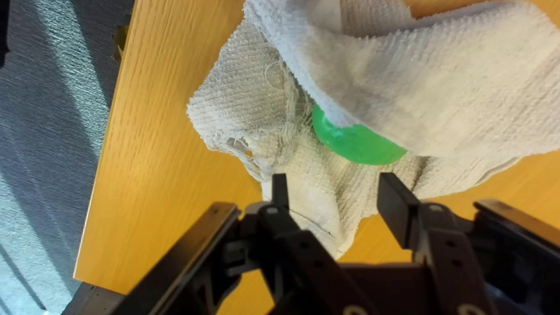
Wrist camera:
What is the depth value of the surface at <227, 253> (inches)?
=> Around 4.4 inches
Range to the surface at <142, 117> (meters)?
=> Around 0.290 meters
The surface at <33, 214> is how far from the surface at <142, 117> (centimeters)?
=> Around 144.4 centimeters
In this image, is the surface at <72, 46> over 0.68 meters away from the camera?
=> Yep
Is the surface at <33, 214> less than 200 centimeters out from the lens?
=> Yep
